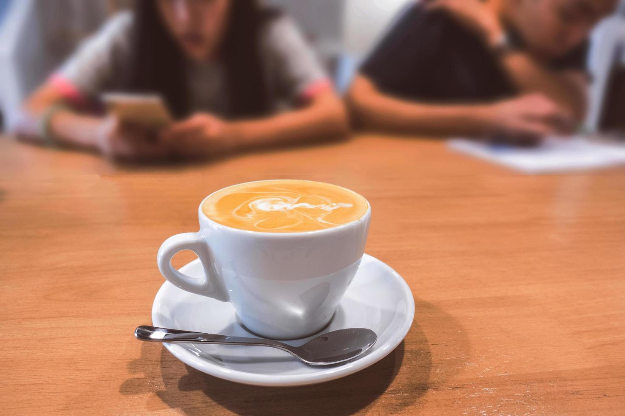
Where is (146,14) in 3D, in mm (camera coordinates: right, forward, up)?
(-658, 1646, 772)

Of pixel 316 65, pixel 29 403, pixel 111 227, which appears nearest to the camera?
pixel 29 403

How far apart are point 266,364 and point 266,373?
13 millimetres

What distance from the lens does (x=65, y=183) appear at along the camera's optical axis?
0.77m

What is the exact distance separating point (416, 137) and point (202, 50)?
3.43 ft

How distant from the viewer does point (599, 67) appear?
250 centimetres

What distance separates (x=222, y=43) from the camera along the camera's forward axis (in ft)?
5.75

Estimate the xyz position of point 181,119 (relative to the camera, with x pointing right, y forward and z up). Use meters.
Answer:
(-0.35, 1.12, 0.24)

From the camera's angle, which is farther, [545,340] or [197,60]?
[197,60]

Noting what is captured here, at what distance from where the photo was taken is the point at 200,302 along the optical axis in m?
0.37

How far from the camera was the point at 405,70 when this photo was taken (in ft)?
6.37

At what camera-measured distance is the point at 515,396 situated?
11.2 inches

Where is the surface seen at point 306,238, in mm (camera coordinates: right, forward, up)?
(-4, 291, -22)

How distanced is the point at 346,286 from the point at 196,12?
1683mm

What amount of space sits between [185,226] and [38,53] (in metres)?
2.24

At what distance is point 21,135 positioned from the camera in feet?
3.92

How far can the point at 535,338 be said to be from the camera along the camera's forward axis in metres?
0.35

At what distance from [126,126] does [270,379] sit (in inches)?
42.1

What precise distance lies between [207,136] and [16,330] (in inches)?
32.6

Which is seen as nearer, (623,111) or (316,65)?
(316,65)

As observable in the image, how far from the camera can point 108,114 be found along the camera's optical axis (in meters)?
1.14

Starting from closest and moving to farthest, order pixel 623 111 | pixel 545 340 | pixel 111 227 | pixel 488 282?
1. pixel 545 340
2. pixel 488 282
3. pixel 111 227
4. pixel 623 111

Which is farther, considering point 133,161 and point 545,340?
point 133,161
